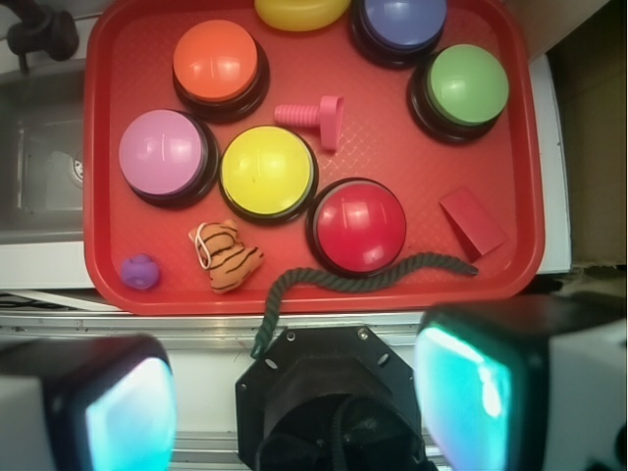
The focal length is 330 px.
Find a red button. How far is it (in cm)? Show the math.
Location: (360, 224)
Opposite edges: (357, 179), (357, 276)
Apparent size = 276 − 179 = 97 px
True size ≈ 8.0 cm
Distance = focal length × true size ÷ apparent size = 330 × 8.0 ÷ 97 = 27.2 cm
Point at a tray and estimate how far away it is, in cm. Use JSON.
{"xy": [103, 147], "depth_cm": 29.4}
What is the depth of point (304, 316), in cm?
28.3
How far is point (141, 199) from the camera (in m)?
0.29
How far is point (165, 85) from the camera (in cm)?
29.8
